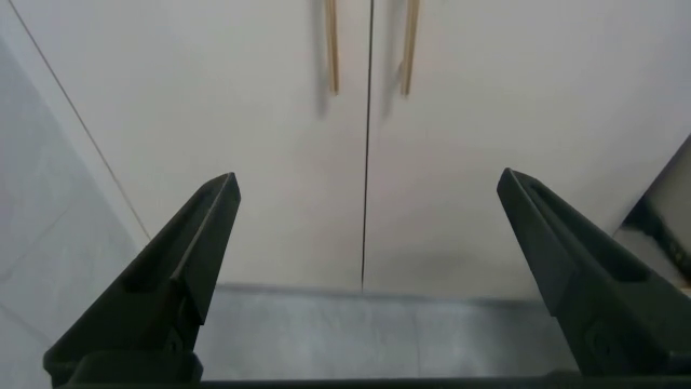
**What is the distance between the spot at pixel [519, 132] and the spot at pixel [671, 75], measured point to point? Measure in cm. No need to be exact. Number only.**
16

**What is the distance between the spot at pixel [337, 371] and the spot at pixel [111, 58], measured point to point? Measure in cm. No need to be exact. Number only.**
64

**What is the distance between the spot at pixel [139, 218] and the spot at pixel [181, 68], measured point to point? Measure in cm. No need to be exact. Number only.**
29

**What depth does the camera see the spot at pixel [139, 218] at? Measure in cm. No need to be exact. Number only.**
57

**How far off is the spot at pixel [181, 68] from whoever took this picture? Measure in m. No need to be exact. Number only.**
0.40

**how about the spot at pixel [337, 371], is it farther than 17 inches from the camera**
Yes.

